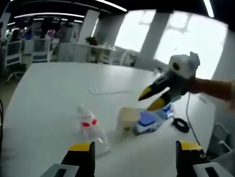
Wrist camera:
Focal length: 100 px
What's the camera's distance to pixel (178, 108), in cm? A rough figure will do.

approx. 64cm

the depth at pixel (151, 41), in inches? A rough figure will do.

approx. 116in

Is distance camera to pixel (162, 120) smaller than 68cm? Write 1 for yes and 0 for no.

1

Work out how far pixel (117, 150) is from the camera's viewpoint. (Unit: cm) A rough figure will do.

approx. 27cm

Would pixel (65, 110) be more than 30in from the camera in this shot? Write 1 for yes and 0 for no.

0

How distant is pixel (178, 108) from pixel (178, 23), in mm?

approx. 2782mm

